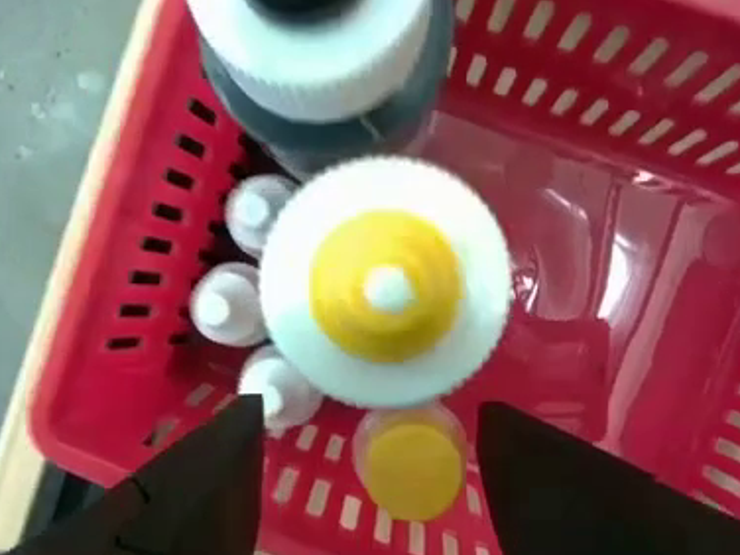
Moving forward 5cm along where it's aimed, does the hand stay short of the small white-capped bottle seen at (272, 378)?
No
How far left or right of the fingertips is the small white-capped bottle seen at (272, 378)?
19mm to the left
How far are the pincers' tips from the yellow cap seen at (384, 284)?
54mm
